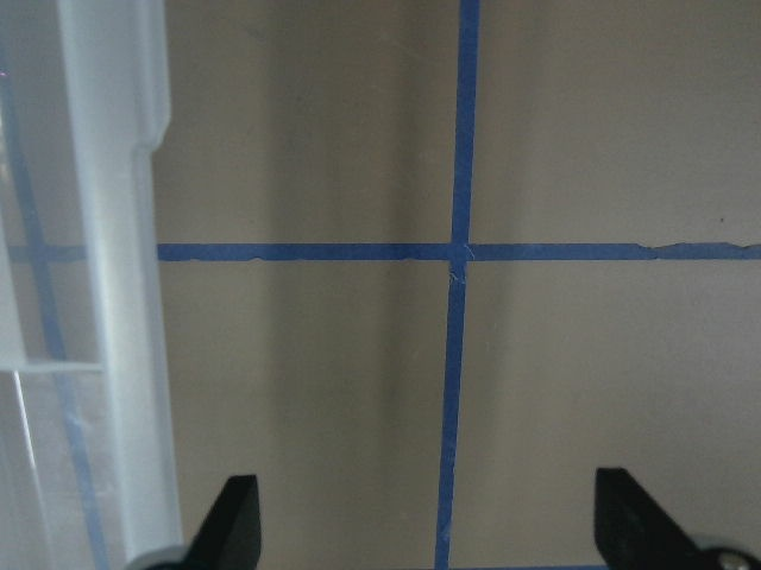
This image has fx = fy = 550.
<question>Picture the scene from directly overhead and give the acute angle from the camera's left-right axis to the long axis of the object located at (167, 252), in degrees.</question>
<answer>0°</answer>
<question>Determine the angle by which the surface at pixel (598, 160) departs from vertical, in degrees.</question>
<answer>90°</answer>
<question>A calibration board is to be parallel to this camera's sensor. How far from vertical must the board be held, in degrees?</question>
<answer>71°</answer>
